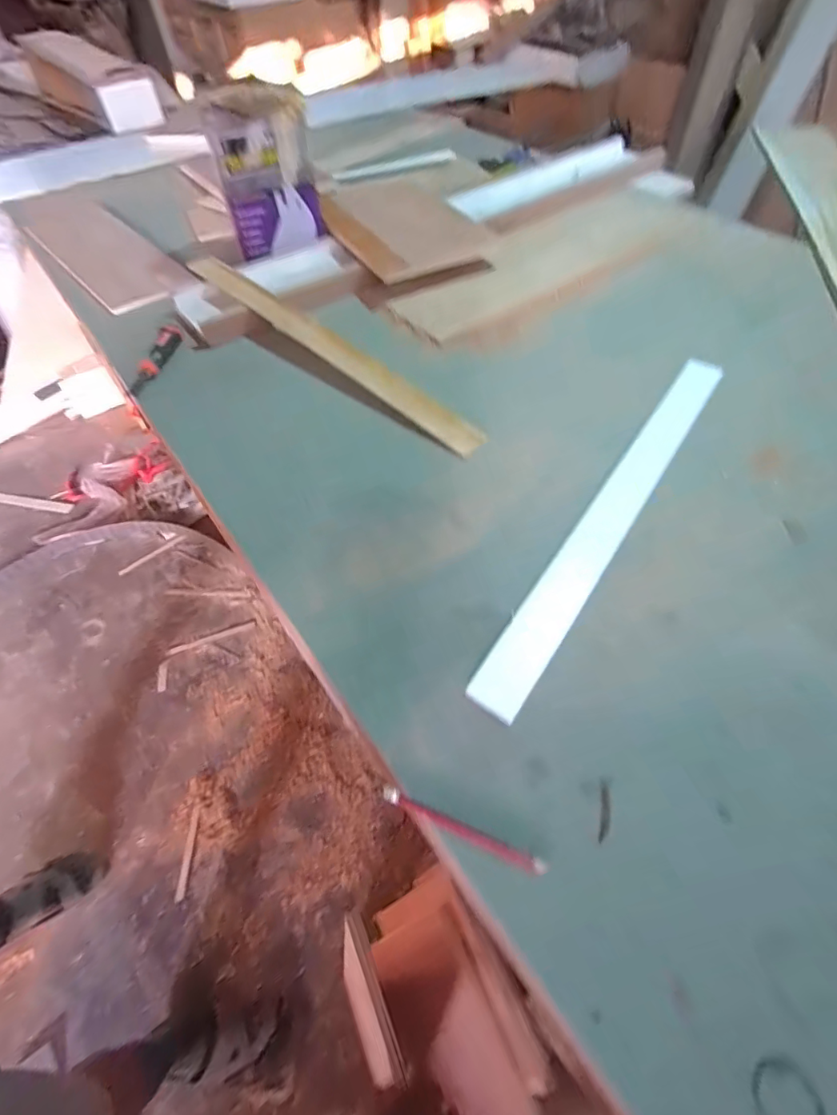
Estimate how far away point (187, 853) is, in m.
1.083
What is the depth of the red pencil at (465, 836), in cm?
38.8
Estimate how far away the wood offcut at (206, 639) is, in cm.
137.4
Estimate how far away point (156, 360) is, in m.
0.754
